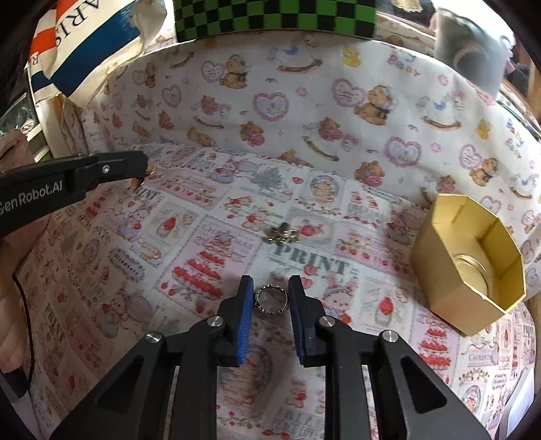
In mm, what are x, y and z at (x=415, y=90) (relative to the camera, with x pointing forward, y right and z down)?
(107, 115, -109)

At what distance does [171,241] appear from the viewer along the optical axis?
0.150 m

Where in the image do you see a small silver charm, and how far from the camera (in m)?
(282,233), 0.156 m

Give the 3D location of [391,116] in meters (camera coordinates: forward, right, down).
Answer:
(0.134, 0.101, -0.094)

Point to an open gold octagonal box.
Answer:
[470,257]

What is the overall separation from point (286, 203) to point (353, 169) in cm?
8.1

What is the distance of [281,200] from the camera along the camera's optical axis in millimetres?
179

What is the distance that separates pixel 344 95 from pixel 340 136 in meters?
0.040

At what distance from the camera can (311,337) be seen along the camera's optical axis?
7.3 cm

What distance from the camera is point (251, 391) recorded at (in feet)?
0.282

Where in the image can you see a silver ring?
[271,300]

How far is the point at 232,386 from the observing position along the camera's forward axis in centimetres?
8.7

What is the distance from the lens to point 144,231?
15.3cm

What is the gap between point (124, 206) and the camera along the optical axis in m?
0.171

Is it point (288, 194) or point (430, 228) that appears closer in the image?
point (430, 228)

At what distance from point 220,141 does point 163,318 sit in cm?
20.0

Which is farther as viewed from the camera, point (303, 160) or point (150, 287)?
point (303, 160)

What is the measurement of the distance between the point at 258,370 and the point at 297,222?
0.111 metres

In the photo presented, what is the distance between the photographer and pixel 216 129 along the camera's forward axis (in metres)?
0.216

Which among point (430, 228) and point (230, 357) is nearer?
point (230, 357)
